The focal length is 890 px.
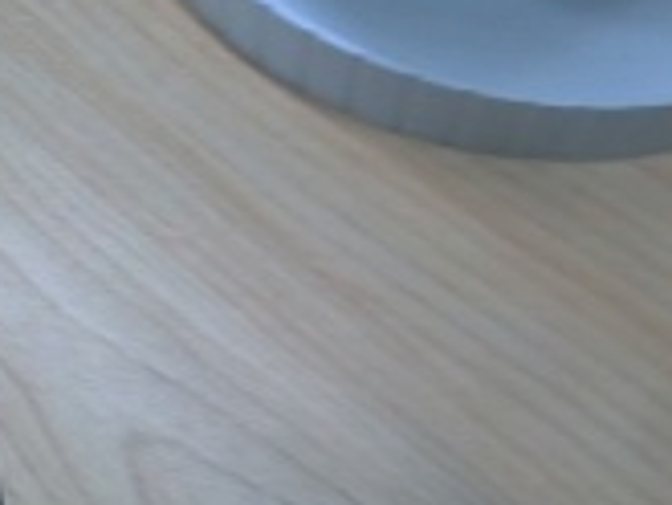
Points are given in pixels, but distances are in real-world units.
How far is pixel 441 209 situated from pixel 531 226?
0.054 ft

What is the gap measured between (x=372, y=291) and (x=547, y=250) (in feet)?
0.11

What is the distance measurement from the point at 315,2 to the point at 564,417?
0.09 metres

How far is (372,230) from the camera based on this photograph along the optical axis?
157 mm

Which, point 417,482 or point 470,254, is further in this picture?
point 470,254

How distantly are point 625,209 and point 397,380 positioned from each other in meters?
0.06

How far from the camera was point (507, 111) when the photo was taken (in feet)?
0.52

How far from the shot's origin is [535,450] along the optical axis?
140 millimetres

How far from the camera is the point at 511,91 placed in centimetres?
15.8

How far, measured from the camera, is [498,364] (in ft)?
0.48

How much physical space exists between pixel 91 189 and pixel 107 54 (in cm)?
3.1

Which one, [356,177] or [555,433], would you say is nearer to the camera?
[555,433]

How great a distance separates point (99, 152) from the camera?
0.520 ft

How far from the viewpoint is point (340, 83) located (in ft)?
0.54

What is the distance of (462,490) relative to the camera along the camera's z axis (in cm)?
13.5

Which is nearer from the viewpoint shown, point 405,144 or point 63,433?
point 63,433

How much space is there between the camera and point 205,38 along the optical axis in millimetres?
175

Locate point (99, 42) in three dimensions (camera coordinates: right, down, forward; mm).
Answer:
(-46, -40, 171)

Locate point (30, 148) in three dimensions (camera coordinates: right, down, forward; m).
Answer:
(-0.055, -0.019, 0.157)

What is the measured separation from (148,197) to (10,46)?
0.04 meters

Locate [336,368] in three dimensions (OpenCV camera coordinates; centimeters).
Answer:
(0.0, 1.9, 14.3)
